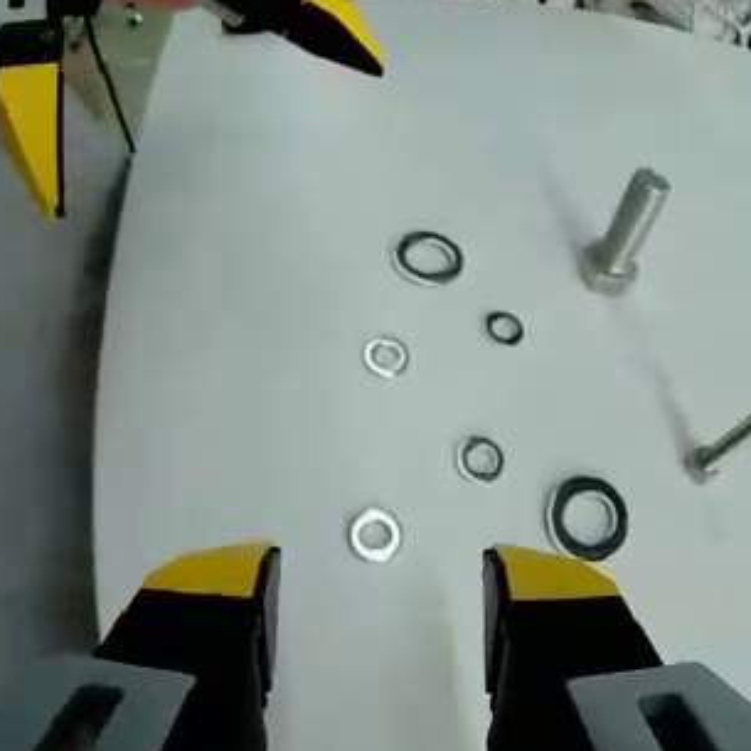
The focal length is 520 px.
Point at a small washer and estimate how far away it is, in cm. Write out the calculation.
Pixel: (434, 247)
Endpoints: (392, 258), (461, 258)
Span in pixels = 461 - 392 = 69 px
True span ~ 3.5 cm
Depth = focal length * true span / span in pixels = 520 * 3.5 / 69 = 26.4 cm
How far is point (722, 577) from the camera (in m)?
0.159
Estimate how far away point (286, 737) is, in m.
0.130
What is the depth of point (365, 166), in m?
0.298
